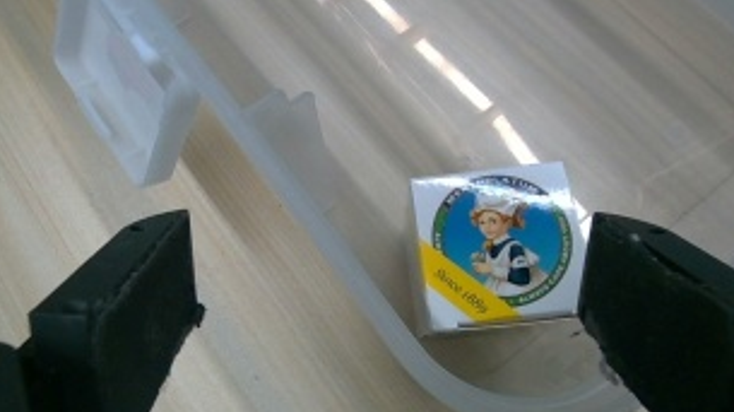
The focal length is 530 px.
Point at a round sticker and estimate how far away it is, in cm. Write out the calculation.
Location: (501, 232)
Edges: (453, 192), (562, 274)
Size in pixels = √((562 − 453)² + (274 − 192)²) = 136 px
Real size ≈ 3.7 cm
Distance = focal length × real size / size in pixels = 530 × 3.7 / 136 = 14.4 cm
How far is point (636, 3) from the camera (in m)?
0.24
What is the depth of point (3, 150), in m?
0.24
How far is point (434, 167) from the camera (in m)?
0.23
